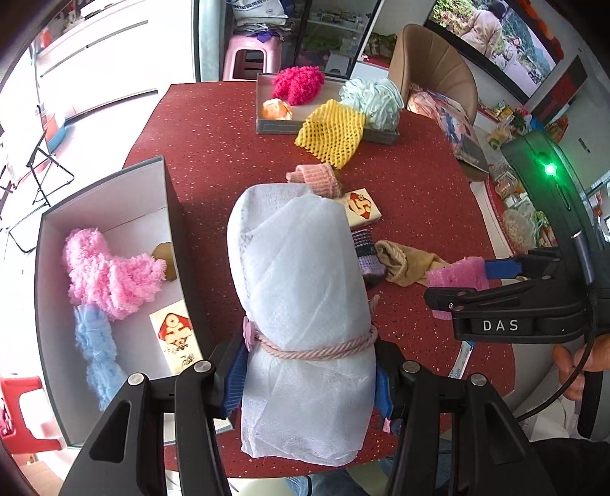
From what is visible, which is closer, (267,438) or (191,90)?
(267,438)

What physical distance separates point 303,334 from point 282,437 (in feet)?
0.163

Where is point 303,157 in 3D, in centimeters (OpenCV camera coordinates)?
(-0.7, -17.4, 37.0)

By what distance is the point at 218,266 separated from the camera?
0.914ft

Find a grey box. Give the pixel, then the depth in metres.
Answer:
(114, 214), 0.237 metres

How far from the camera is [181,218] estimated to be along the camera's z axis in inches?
10.74

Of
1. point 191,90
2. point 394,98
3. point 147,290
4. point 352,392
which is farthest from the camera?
point 191,90

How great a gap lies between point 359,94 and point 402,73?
1.528 feet

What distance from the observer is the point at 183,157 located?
1.069 ft

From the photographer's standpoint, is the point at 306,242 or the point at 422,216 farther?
the point at 422,216

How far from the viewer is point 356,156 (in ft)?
1.304

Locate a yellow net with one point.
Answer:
[330, 132]

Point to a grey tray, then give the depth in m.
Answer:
[275,126], 0.360 m

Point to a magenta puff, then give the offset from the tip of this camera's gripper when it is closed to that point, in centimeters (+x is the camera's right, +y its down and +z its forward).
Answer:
[297, 84], offset (-1.8, -38.2, 23.9)

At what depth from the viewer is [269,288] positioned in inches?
3.12

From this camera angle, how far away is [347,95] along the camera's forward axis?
0.363 meters

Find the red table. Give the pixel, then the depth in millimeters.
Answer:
(214, 153), 340 millimeters

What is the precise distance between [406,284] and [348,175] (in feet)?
0.657

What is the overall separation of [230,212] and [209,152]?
132 mm

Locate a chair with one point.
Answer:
(435, 73)

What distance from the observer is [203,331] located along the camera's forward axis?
196 millimetres

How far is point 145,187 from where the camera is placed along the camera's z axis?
0.761 feet

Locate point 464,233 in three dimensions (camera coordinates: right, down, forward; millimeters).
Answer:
(316, -54, 394)
